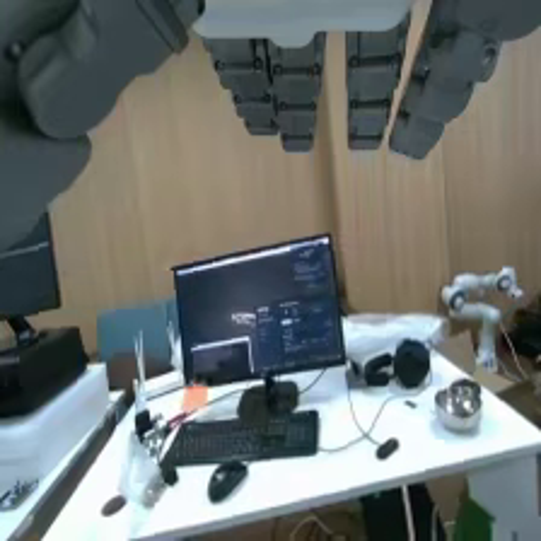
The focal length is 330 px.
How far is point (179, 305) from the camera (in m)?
1.148
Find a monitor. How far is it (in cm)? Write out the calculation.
Location: (266, 312)
Edge pixels: (183, 333), (340, 304)
Size in the image = √((340 - 183)² + (333 - 304)²) = 160 px
Physical size ≈ 53.9 cm
Distance from the camera = focal length · physical size / size in the image = 330 · 53.9 / 160 = 111.2 cm
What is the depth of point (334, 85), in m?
2.517
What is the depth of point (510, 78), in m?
2.834
